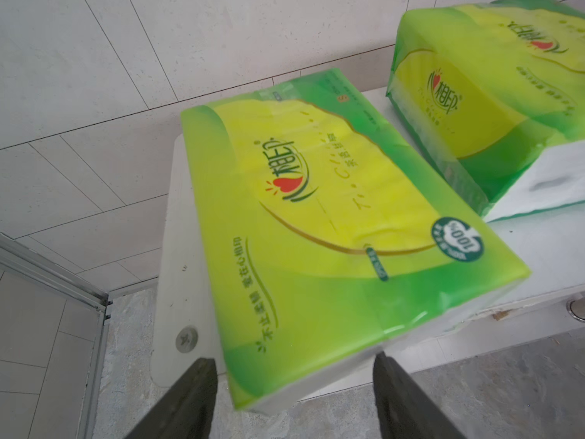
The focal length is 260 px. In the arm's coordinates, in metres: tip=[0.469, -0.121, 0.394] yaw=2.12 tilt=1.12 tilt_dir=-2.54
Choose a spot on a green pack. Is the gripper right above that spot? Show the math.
Green pack: pixel (321, 224)
Where the gripper would land: (296, 365)
Gap right in the image ≈ 0.011 m
Gap up in the image ≈ 0.038 m
Image right, in the arm's axes = (cos(yaw), sin(yaw)) = (cos(2.12), sin(2.12)) = (-0.522, 0.853)
Image up, in the arm's axes = (-sin(yaw), cos(yaw)) = (-0.853, -0.522)
Move = gap right * image right + gap up * image up = 0.011 * (-0.522, 0.853) + 0.038 * (-0.853, -0.522) = (-0.038, -0.010) m
New position = tip + move = (0.469, -0.121) + (-0.038, -0.010) = (0.431, -0.131) m
Length of the move = sqrt((-0.038)^2 + (-0.010)^2) = 0.039 m
Lined up (within 0.02 m)? 0.039 >= 0.02, so no
